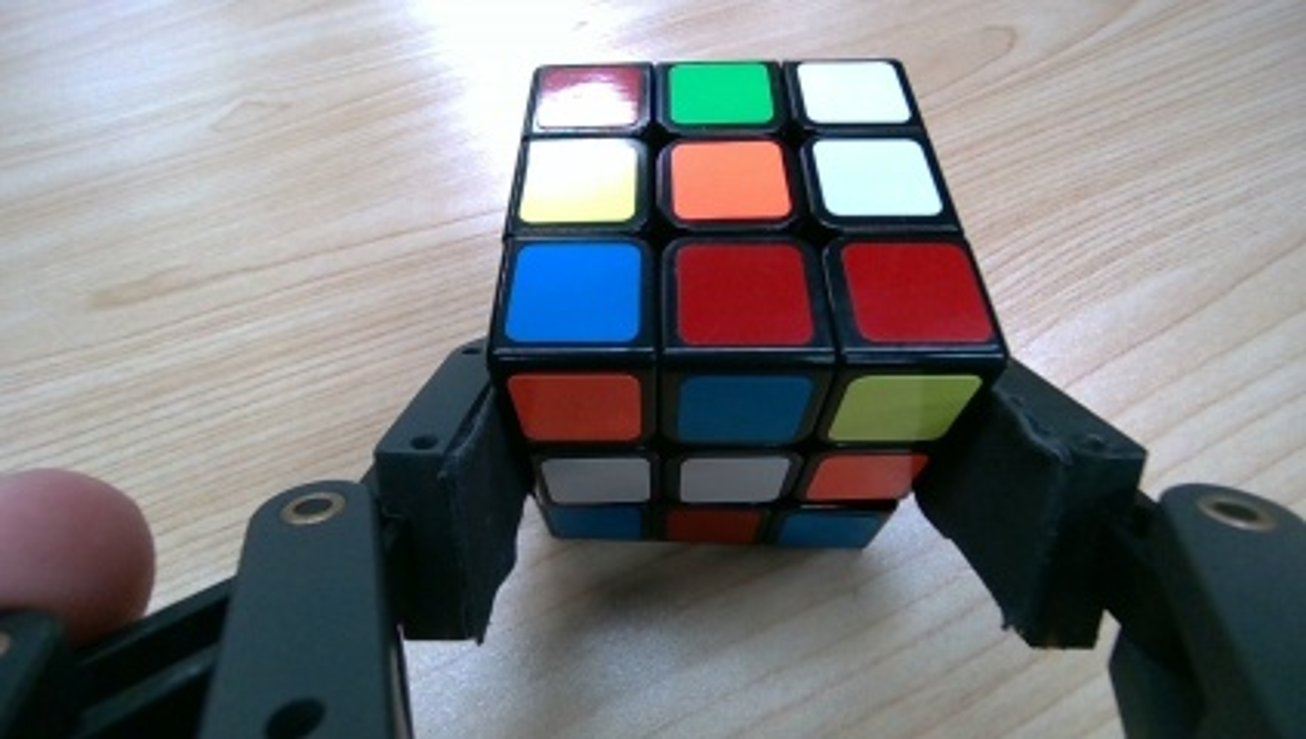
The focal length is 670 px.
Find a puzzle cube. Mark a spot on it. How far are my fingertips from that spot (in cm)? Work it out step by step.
Where the fingertips would meet: pixel (708, 413), depth ≈ 11.4 cm
Puzzle cube: pixel (750, 349), depth ≈ 6.7 cm
Ahead = object depth - fingertip depth = 6.7 - 11.4 = -4.7 cm
Right of the fingertips ≈ 0.0 cm
Down from the fingertips ≈ -0.9 cm
Total distance = √(ahead² + right² + down²) = √((-4.7)² + 0.0² + (-0.9)²) = 4.8 cm
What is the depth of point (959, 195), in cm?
16.2
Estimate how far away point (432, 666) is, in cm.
10.7
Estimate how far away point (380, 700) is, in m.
0.044
